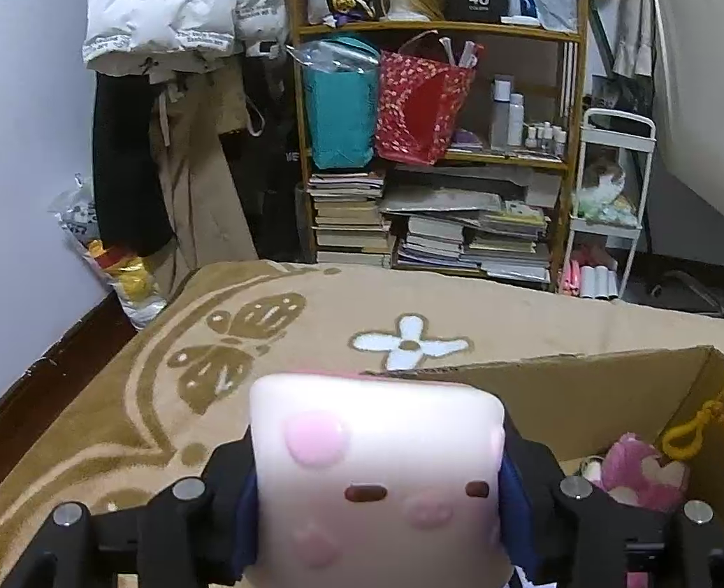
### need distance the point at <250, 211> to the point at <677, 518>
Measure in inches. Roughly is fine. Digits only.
47

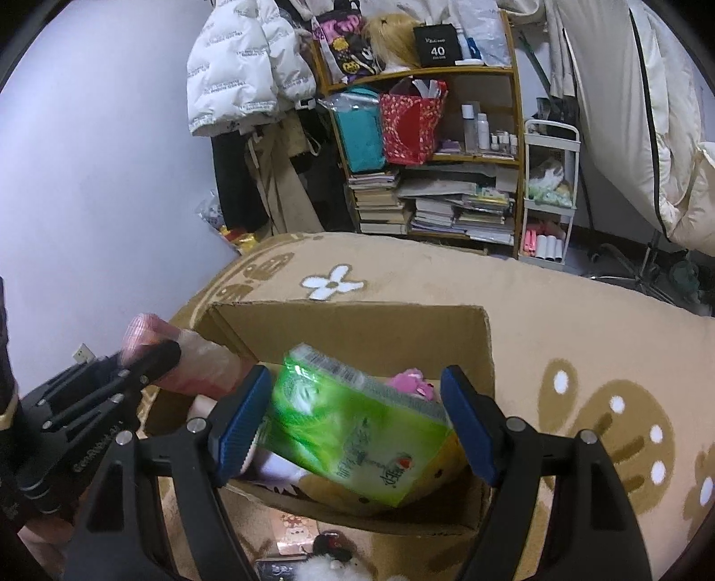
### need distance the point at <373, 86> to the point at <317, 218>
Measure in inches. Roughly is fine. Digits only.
24

